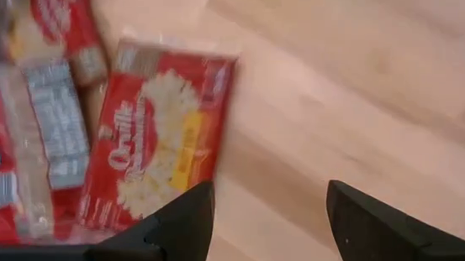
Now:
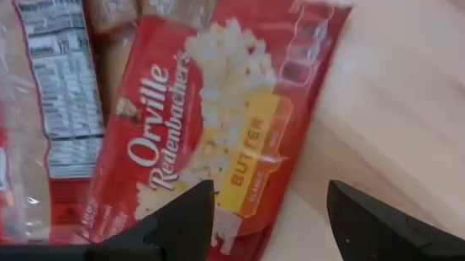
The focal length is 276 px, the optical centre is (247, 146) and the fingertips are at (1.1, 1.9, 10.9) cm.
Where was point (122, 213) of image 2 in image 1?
[108, 203]
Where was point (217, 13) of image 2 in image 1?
[159, 67]
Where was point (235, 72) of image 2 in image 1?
[174, 102]
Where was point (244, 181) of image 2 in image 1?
[186, 168]
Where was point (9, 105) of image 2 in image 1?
[18, 139]
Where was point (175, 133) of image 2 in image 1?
[139, 143]
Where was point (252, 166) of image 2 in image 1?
[190, 158]
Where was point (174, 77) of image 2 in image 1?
[136, 109]
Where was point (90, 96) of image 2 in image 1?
[78, 126]
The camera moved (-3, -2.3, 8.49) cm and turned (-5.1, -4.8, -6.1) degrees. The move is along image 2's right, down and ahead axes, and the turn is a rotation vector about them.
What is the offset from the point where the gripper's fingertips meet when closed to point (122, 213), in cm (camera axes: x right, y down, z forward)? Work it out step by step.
Match in image 1: (108, 203)
Lens distortion: small
Without the rotation = (108, 203) rotated by (5.1, 4.8, 6.1) degrees = (134, 163)
Shift in y = 163 - 213 = -50 px
Pixels from centre = 163 - 146 = 17 px
Depth = (focal length * move down - pixels from centre * move ahead) / shift = (276 * (-2.3) - 17 * 8.49) / (-50) = (-634.8 - 144.33) / (-50) = -779.13 / (-50) = 15.6 cm
Right of the camera = (x - centre x) * depth / focal length = (122 - 247) * 15.6 / 276 = -7.1 cm
Down from the camera = (y - centre y) * depth / focal length = (213 - 146) * 15.6 / 276 = 3.8 cm
From the fingertips = (right, down, depth) - fingertips = (-7.1, 3.8, 15.6) - (1.1, 1.9, 10.9) = (-8.2, 1.9, 4.7) cm
Between the fingers? no
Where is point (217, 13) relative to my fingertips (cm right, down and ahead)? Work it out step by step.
Match in image 1: (159, 67)
Lens distortion: small
Without the rotation = (159, 67) rotated by (5.1, 4.8, 6.1) degrees = (192, 34)
Shift in x = 192 - 217 = -25 px
Pixels from centre = 192 - 247 = -55 px
Depth = (focal length * move right - pixels from centre * move ahead) / shift = (276 * (-3) - (-55) * 8.49) / (-25) = (-828 - (-466.95)) / (-25) = -361.05 / (-25) = 14.4 cm
Right of the camera = (x - centre x) * depth / focal length = (217 - 247) * 14.4 / 276 = -1.6 cm
Down from the camera = (y - centre y) * depth / focal length = (13 - 146) * 14.4 / 276 = -6.9 cm
From the fingertips = (right, down, depth) - fingertips = (-1.6, -6.9, 14.4) - (1.1, 1.9, 10.9) = (-2.7, -8.8, 3.5) cm
Between the fingers? no
